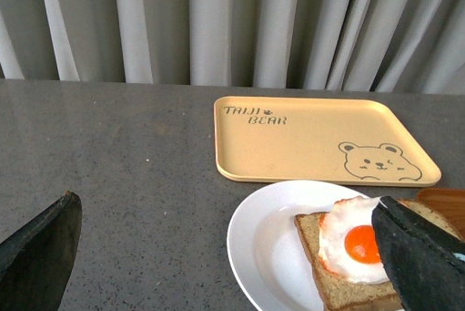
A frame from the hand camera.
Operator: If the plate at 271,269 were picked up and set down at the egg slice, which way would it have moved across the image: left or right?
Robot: Right
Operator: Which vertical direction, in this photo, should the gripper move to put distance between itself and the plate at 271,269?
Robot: Up
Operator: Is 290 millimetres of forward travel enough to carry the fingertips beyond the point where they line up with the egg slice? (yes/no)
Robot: Yes
